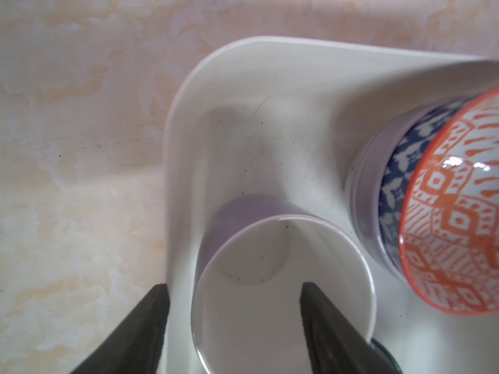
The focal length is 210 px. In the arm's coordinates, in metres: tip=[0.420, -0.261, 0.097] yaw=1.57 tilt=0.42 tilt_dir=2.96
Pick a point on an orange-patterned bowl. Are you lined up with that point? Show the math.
Orange-patterned bowl: at (464, 213)
Going straight down, the gripper lands at: (221, 238)
Gap right in the image ~ 0.174 m
Gap up in the image ~ 0.024 m
Image right, in the arm's axes = (cos(yaw), sin(yaw)) = (cos(1.57), sin(1.57)) = (0.001, 1.000)
Image up, in the arm's axes = (-sin(yaw), cos(yaw)) = (-1.000, 0.001)
Move = gap right * image right + gap up * image up = 0.174 * (0.001, 1.000) + 0.024 * (-1.000, 0.001) = (-0.024, 0.174) m
Goal = tip + move = (0.420, -0.261) + (-0.024, 0.174) = (0.396, -0.087) m
Length of the move = sqrt((-0.024)**2 + 0.174**2) = 0.176 m
Lined up (within 0.02 m)? 0.176 >= 0.02, so no
